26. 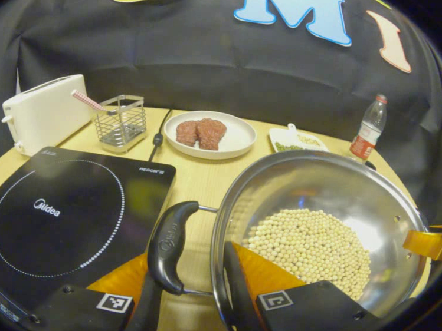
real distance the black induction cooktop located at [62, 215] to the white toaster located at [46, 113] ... 32 centimeters
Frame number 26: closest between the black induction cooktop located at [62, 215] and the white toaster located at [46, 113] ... the black induction cooktop
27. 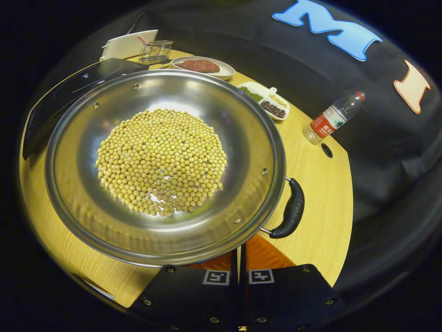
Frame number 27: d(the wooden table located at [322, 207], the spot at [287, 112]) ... 30 centimeters
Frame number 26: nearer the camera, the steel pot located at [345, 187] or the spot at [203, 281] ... the spot at [203, 281]
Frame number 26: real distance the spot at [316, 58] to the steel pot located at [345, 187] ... 45 centimeters
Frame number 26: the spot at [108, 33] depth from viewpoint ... 39 centimeters
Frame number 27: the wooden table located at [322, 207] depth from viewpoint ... 23 centimeters
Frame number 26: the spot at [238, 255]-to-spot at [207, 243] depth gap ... 11 centimeters
